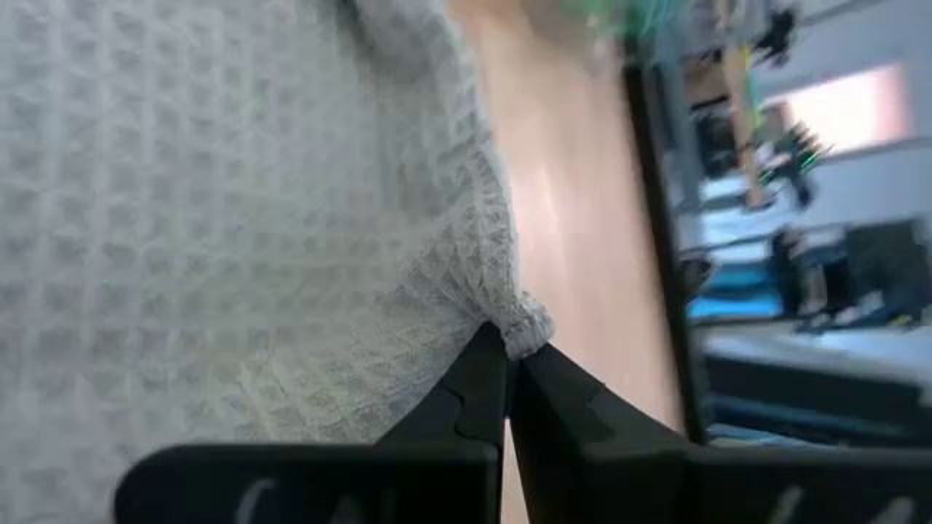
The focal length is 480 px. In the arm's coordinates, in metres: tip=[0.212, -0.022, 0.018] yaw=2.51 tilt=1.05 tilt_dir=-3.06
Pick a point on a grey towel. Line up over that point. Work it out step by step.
Grey towel: at (527, 323)
Where the gripper would land: (416, 348)
Error right in the image ~ -0.009 m (as if seen from straight overhead; perspective puts the point's pixel right of the landing spot)
Error up in the image ~ 0.002 m
Image right, in the arm's axes = (cos(yaw), sin(yaw)) = (cos(2.51), sin(2.51)) = (-0.807, 0.590)
Image up, in the arm's axes = (-sin(yaw), cos(yaw)) = (-0.590, -0.807)
Move = error right * image right + error up * image up = -0.009 * (-0.807, 0.590) + 0.002 * (-0.590, -0.807) = (0.006, -0.007) m
Target = tip + move = (0.212, -0.022) + (0.006, -0.007) = (0.218, -0.029) m
Distance to move = sqrt(0.006**2 + (-0.007)**2) = 0.009 m
Lined up before moving (within 0.02 m)? 0.009 < 0.02, so yes
